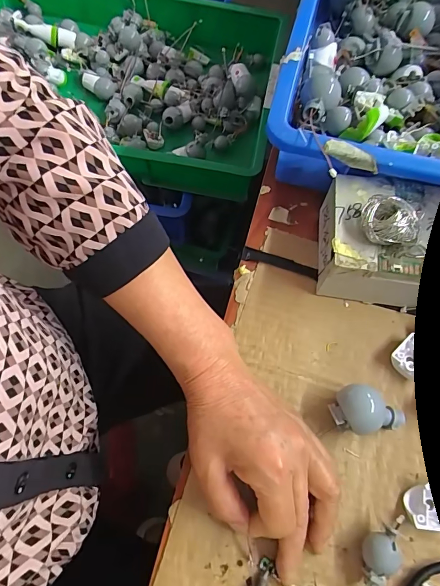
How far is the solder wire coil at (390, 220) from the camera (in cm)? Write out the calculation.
Edges: (360, 220), (419, 220)
True span: about 4.7 cm
Span in pixels = 419 - 360 = 59 px
Focal length: about 390 px
Depth = focal length * true span / span in pixels = 390 * 4.7 / 59 = 31.1 cm
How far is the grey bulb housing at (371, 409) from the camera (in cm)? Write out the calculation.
Edges: (330, 413), (404, 413)
True span: about 5.7 cm
Span in pixels = 404 - 330 = 74 px
Depth = focal length * true span / span in pixels = 390 * 5.7 / 74 = 30.0 cm
